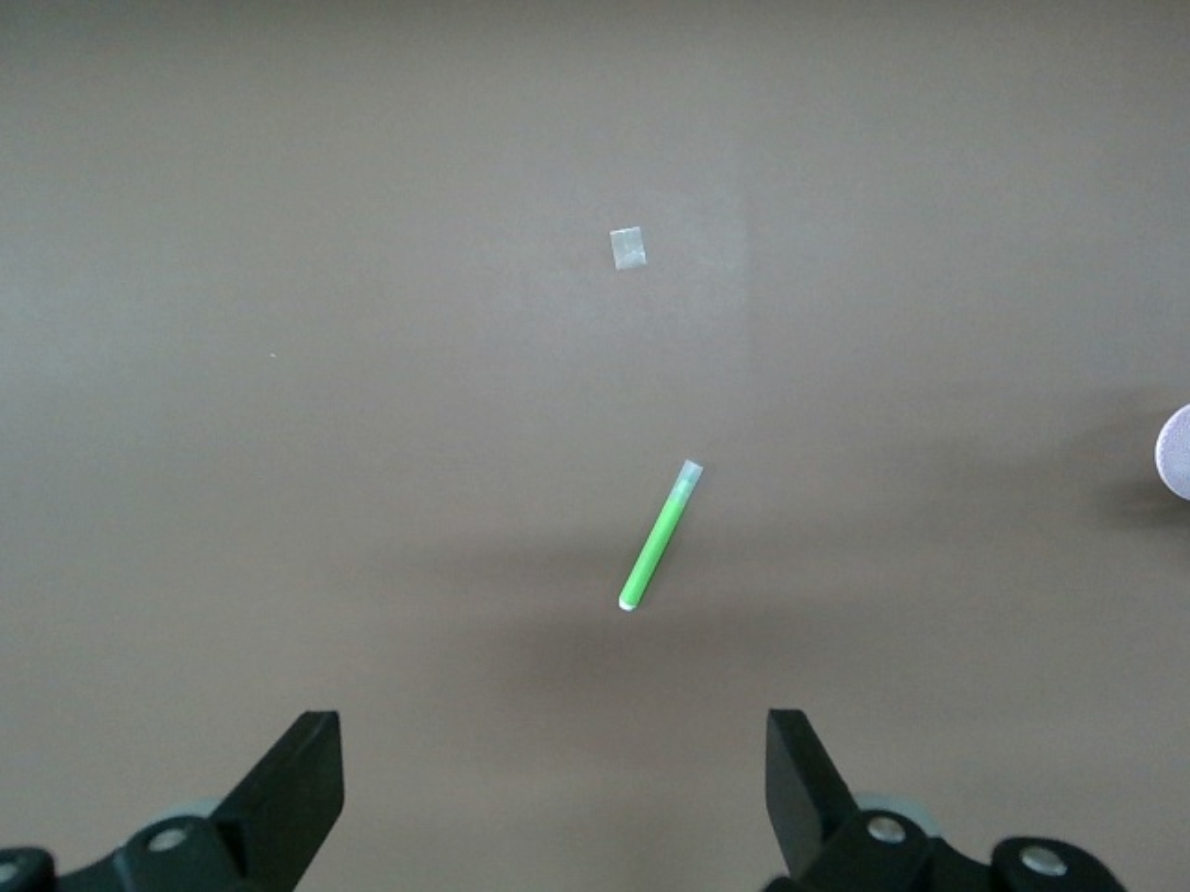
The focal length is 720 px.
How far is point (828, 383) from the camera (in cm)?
56.1
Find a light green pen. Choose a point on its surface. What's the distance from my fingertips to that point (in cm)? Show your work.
Where the fingertips would meet: pixel (555, 726), depth ≈ 16.4 cm
Light green pen: pixel (672, 511), depth ≈ 57.1 cm
Ahead = object depth - fingertip depth = 57.1 - 16.4 = 40.7 cm
Right of the fingertips ≈ 6.7 cm
Down from the fingertips ≈ -1.6 cm
Straight-line distance = √(ahead² + right² + down²) = √(40.7² + 6.7² + (-1.6)²) = 41.3 cm
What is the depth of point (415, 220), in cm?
56.6
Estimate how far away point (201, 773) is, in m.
0.63
